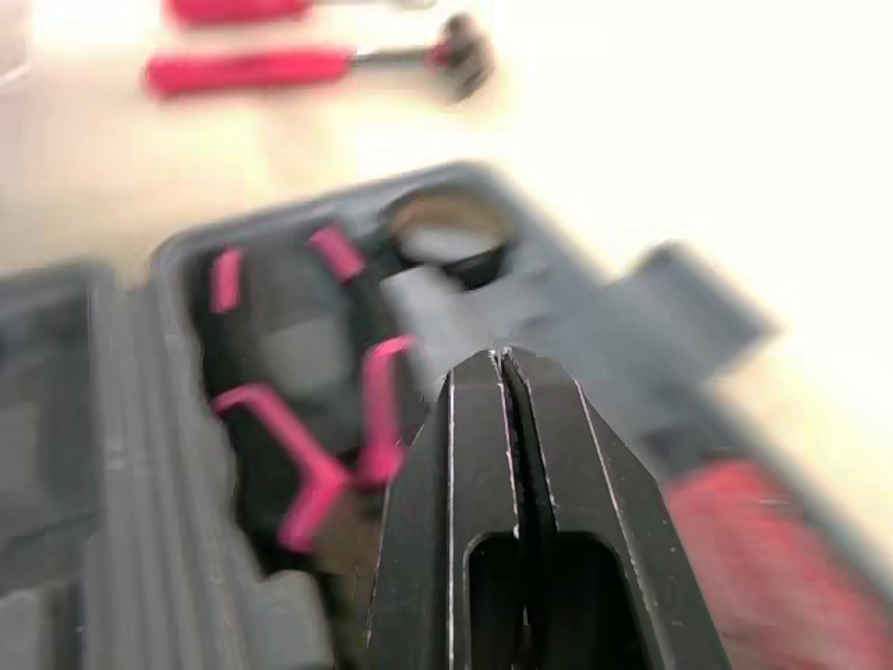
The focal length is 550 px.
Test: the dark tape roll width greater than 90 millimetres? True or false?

false

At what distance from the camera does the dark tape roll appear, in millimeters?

182 millimetres

